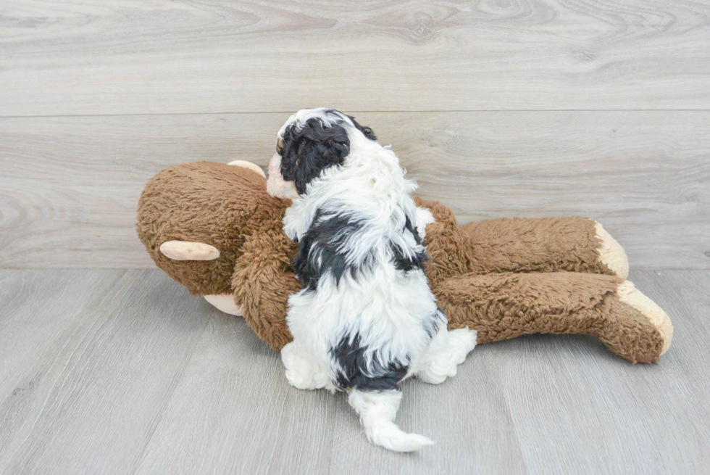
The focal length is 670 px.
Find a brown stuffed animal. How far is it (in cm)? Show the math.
Pixel: (459, 270)
Opposite edges: (137, 223), (662, 310)
Size in the image = √((662 − 137)² + (310 − 223)²) = 532 px
Physical size ≈ 48.0 cm
Distance from the camera = focal length × physical size ÷ size in the image = 670 × 48.0 ÷ 532 = 60.5 cm
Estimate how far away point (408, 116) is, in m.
0.67
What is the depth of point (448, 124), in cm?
66.9
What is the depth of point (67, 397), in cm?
58.4
